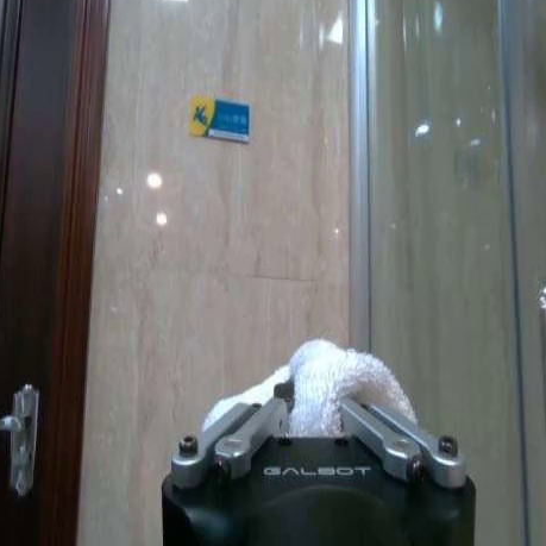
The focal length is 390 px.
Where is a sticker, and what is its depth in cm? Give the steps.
Position in the image: (215, 118)
Endpoints: (189, 115), (248, 122)
Size in pixels = √((248 − 189)² + (122 − 115)²) = 59 px
Physical size ≈ 11.8 cm
Depth = focal length × physical size / size in pixels = 390 × 11.8 / 59 = 78.0 cm
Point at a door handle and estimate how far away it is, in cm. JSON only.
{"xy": [20, 424], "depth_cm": 71.1}
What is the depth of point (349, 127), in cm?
85.1
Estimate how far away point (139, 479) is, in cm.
67.7
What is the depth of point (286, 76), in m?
0.824
